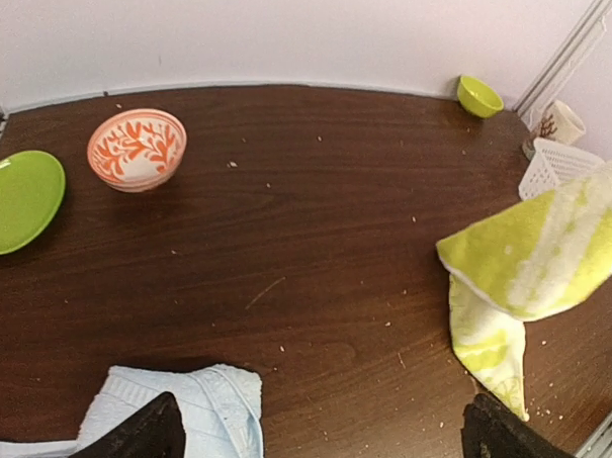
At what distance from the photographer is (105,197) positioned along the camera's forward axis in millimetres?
359

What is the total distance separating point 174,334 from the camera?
30.2 cm

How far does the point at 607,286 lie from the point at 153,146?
839 mm

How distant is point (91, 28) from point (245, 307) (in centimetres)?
44.9

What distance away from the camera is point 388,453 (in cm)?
28.2

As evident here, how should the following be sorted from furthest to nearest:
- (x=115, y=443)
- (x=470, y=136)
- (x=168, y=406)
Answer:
(x=470, y=136) → (x=168, y=406) → (x=115, y=443)

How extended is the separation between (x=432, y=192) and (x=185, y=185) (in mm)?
348

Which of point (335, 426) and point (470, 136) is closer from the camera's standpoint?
point (335, 426)

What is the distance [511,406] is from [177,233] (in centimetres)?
43.8

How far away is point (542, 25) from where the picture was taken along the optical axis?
544 millimetres

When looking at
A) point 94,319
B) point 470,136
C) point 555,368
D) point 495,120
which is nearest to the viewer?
point 94,319

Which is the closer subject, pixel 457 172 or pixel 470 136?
pixel 457 172

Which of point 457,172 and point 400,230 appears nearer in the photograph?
point 400,230

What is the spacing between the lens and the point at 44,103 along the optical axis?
42.7 cm

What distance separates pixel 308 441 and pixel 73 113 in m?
0.53

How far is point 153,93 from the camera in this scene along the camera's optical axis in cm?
46.6

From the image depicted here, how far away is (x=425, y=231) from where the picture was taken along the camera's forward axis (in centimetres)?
44.3

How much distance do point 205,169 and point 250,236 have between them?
0.11 metres

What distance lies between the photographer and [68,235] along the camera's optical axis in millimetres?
323

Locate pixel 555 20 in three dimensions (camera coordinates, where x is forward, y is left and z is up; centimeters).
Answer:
(53.2, -56.1, 48.5)

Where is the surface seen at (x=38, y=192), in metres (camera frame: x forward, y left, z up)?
(0.331, 0.329, 0.048)

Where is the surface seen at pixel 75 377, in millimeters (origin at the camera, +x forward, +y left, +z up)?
(252, 221, -138)

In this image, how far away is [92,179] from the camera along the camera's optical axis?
14.46 inches
